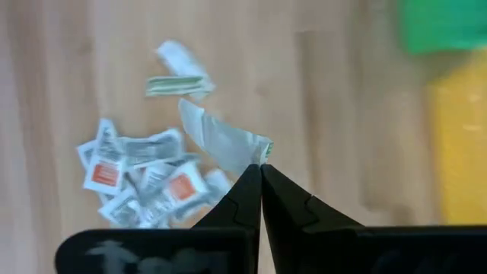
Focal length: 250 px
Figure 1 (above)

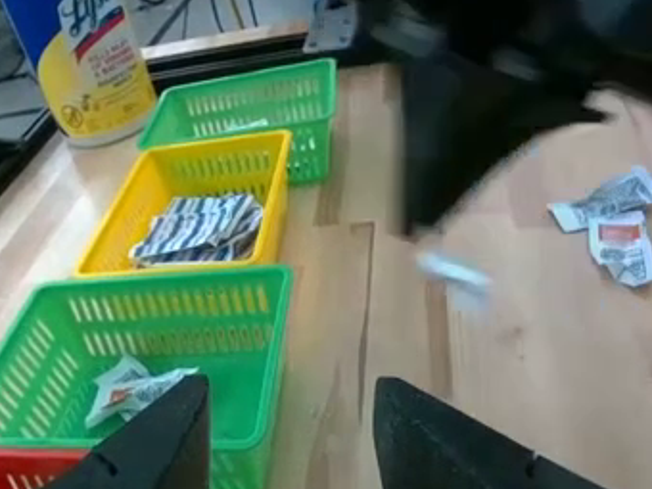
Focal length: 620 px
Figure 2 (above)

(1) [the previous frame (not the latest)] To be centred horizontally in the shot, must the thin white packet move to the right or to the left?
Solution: right
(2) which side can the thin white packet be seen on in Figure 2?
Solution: right
